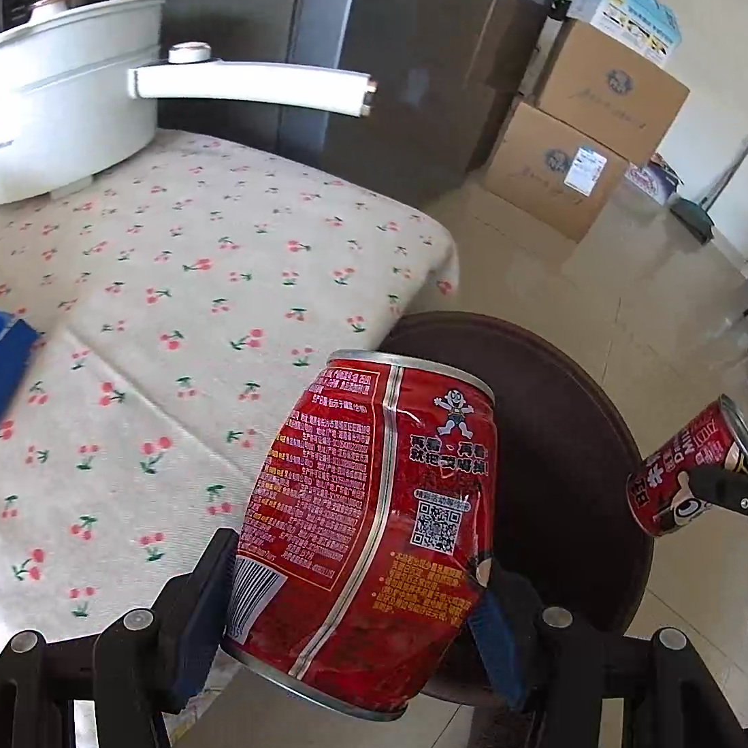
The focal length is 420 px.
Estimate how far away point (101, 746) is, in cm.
4.0
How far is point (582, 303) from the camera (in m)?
0.838
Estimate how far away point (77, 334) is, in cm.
19.5
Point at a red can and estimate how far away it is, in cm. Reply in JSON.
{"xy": [364, 546], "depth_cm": 8.9}
